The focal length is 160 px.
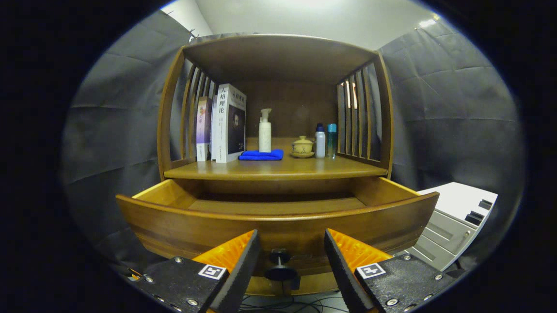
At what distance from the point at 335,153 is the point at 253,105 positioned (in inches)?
16.13

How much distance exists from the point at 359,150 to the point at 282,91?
43.1cm

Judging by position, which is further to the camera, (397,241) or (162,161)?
(162,161)

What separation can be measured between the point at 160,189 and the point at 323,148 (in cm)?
51.5

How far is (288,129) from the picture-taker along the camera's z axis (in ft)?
2.212

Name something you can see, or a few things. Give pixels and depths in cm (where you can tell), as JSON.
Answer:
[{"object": "folded blue cloth", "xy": [261, 154], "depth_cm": 50.9}, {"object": "drawer", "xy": [277, 221], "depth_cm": 14.6}, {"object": "white pump bottle", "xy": [265, 132], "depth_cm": 55.2}, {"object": "countertop", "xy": [277, 169]}, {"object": "dark knob", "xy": [280, 267]}, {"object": "small lidded cup", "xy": [302, 146], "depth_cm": 54.5}]

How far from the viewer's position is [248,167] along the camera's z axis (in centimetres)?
37.4

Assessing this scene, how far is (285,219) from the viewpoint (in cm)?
14.6

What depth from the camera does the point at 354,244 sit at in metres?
0.098

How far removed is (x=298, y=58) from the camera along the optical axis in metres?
0.418

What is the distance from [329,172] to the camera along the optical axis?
32.0cm

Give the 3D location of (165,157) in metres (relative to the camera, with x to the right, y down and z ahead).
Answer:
(-0.268, -0.001, 0.307)

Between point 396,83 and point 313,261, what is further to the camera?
point 396,83

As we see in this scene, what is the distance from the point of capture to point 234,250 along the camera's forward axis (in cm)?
10.1

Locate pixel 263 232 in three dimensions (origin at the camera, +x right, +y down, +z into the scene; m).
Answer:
(-0.017, 0.090, 0.147)

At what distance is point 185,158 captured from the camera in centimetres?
41.1

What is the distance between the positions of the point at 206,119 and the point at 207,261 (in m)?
0.491

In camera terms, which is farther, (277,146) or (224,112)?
(277,146)
